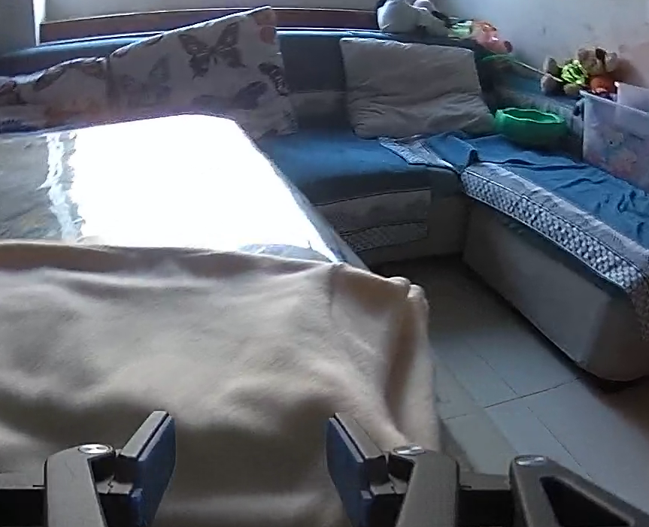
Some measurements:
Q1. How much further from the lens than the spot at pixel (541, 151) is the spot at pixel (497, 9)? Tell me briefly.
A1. by 64 centimeters

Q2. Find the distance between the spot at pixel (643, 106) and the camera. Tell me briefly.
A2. Maybe 160 centimeters.

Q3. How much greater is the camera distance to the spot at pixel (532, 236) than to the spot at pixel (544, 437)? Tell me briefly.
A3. Roughly 30 centimeters farther from the camera.

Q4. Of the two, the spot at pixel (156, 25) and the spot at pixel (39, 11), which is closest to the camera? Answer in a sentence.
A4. The spot at pixel (39, 11) is in front.

